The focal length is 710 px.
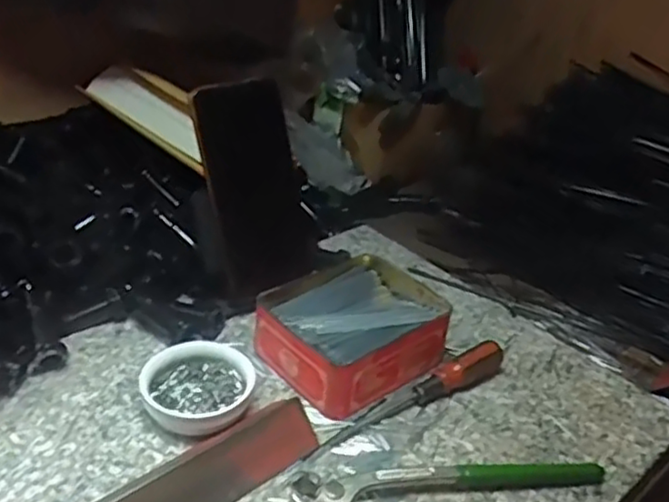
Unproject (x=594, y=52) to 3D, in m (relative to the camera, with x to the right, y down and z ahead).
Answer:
(0.295, -0.226, 0.795)

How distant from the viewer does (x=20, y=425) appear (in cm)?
45.9

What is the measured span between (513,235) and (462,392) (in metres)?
0.233

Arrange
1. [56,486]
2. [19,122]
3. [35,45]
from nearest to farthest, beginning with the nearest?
1. [56,486]
2. [35,45]
3. [19,122]

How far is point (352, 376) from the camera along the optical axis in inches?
18.66

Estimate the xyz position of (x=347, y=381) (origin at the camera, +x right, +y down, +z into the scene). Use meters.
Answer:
(0.009, 0.087, 0.473)

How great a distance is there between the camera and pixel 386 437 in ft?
1.554

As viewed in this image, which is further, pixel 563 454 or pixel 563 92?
pixel 563 92

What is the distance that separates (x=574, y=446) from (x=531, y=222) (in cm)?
26.8

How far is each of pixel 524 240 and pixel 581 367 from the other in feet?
0.566

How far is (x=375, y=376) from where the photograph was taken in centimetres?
49.6

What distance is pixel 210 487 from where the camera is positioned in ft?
1.372

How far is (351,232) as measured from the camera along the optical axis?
715mm

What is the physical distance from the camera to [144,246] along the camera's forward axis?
0.577m

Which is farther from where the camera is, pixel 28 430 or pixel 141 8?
pixel 141 8

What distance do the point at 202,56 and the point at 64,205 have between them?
0.217 m

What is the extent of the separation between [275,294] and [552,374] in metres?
0.224

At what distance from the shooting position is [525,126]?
31.46 inches

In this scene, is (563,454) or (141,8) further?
(141,8)

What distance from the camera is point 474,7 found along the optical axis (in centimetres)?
93.8

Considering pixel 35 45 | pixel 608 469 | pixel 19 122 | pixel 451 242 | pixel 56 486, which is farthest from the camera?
pixel 451 242

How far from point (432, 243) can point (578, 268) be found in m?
0.167

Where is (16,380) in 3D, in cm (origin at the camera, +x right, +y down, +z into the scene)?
(-21.1, 8.6, 48.1)
